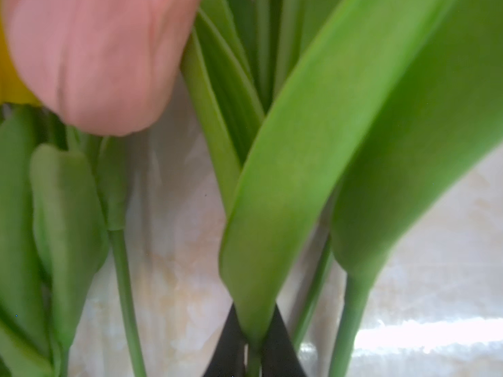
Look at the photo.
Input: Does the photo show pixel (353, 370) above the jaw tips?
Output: no
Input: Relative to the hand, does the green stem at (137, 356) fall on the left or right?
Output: left
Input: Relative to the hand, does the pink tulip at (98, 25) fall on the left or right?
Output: left
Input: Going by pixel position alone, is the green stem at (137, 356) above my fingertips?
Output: no
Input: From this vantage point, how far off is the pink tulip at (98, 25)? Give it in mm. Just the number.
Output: 49
